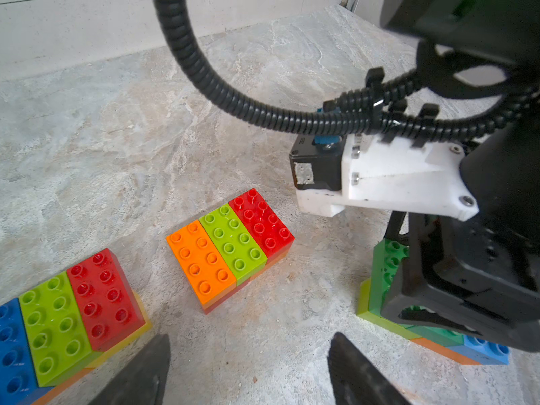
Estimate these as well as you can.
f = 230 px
Suppose the fingers open to 18 millimeters. Is the lego block near [243, 256] too wide to slip between them?
Yes
Seen in the photo, is the lego block near [243, 256] positioned left or right of the green brick near [57, 336]?
Right
